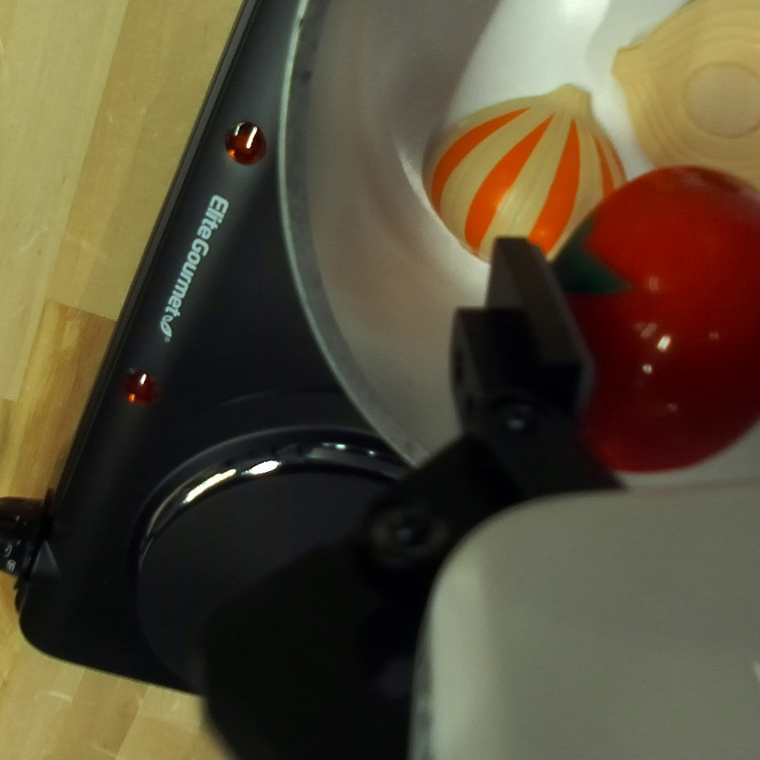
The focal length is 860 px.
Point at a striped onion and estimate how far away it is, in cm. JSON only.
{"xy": [517, 186], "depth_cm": 21.1}
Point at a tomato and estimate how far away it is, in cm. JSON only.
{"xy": [694, 316], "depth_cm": 13.9}
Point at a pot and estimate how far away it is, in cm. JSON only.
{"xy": [371, 259], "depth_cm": 19.6}
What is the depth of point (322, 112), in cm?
15.5
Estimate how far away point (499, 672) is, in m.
0.07
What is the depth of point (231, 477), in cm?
30.2
